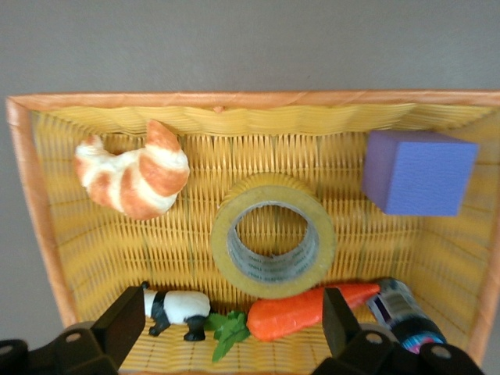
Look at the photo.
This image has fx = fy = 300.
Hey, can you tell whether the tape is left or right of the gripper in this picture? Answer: Right
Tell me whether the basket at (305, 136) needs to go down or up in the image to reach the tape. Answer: Down
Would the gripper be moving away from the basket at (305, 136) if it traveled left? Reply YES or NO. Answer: YES
